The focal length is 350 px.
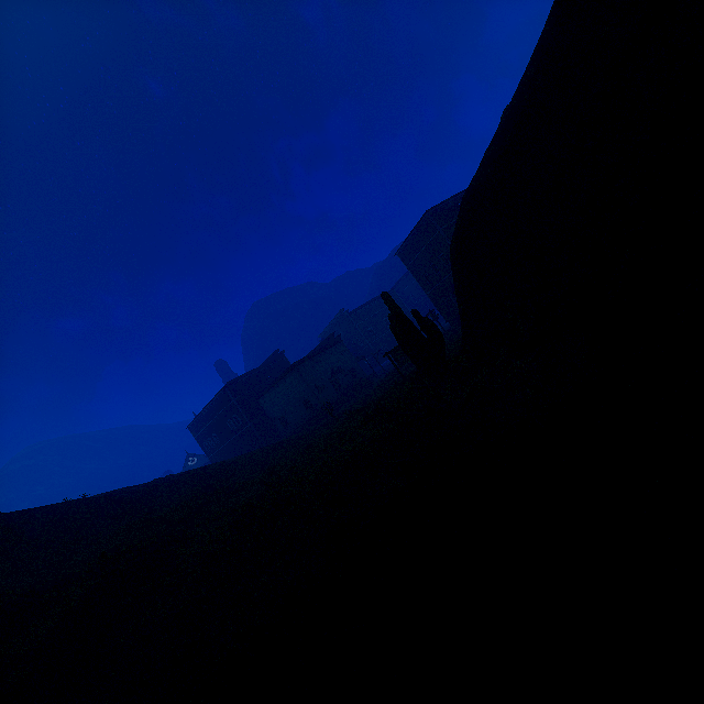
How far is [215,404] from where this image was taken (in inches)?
1994

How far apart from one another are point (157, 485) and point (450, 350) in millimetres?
25825

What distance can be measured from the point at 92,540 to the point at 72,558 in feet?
4.00

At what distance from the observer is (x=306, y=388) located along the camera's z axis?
4216cm

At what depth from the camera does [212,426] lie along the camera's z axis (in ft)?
174

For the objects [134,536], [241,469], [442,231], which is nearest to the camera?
[134,536]

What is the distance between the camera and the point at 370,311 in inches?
2496

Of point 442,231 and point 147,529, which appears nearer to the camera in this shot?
point 147,529

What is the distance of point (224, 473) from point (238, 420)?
814 inches

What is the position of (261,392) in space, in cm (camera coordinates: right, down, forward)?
(-1315, 582, 5100)

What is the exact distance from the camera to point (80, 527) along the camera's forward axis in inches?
834

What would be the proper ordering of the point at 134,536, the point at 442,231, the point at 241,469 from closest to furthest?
1. the point at 134,536
2. the point at 241,469
3. the point at 442,231

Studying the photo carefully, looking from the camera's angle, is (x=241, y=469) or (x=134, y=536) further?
(x=241, y=469)

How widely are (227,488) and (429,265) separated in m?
29.4

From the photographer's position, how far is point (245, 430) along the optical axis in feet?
159

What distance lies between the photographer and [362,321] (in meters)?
62.0

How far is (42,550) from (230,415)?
3024 centimetres

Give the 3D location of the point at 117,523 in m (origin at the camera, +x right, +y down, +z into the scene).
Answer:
(-14.49, 10.55, 21.72)

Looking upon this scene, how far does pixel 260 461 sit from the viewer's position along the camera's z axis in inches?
1158

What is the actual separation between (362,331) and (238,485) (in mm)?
40223

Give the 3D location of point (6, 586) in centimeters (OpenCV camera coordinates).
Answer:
(-1366, 927, 1390)

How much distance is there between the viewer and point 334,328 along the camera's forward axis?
6669cm
